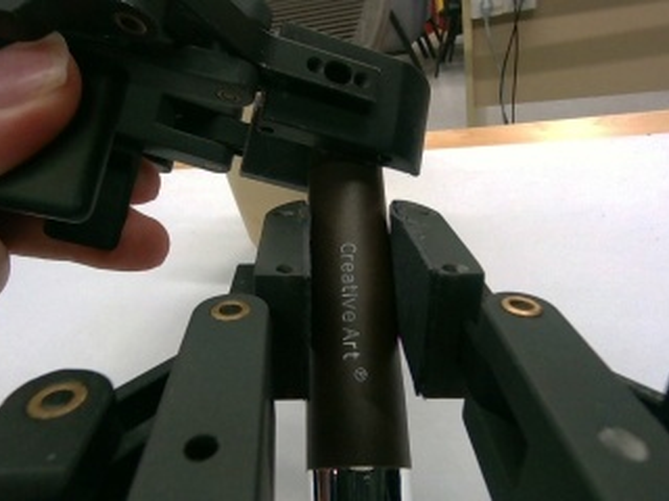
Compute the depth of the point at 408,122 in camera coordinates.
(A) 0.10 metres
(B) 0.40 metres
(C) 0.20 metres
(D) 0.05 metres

A

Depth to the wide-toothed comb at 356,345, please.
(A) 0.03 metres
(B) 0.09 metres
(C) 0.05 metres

B

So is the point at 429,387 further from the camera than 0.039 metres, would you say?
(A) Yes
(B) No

A

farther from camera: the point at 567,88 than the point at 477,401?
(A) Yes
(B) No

A

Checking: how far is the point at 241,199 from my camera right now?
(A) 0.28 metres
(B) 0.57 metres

A

